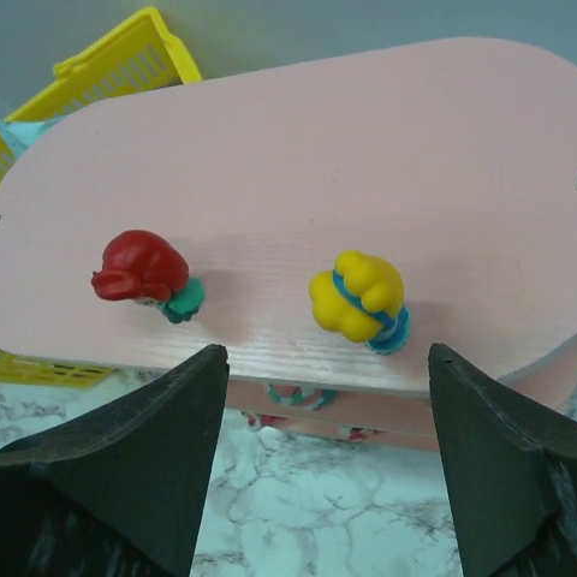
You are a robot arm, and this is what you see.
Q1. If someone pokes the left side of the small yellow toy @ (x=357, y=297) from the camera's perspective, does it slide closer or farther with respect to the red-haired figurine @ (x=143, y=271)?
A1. farther

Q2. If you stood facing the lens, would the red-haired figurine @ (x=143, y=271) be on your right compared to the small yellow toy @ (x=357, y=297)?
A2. yes

